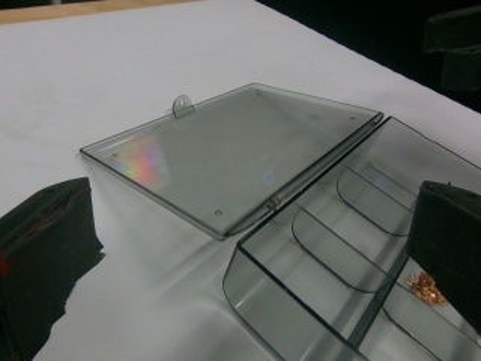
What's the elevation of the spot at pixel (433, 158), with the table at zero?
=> 3.5 centimetres.
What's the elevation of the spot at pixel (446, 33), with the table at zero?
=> 10.0 centimetres.
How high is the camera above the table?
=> 15.4 centimetres.
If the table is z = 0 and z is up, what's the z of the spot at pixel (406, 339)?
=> 0.0 centimetres.
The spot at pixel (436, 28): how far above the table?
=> 10.1 centimetres.
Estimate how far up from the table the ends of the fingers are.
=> 7.2 centimetres.
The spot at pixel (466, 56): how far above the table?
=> 10.4 centimetres.
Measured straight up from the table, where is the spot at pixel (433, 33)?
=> 9.7 centimetres.
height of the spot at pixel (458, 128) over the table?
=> 0.0 centimetres.
